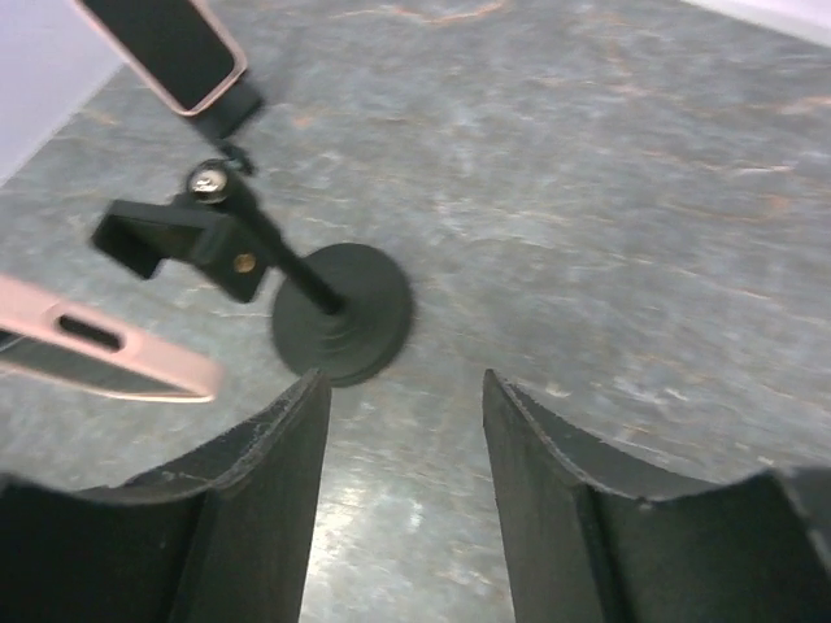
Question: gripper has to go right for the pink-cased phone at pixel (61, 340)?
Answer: no

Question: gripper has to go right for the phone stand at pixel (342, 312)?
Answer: no

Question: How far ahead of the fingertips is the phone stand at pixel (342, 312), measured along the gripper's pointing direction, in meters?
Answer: 0.159 m

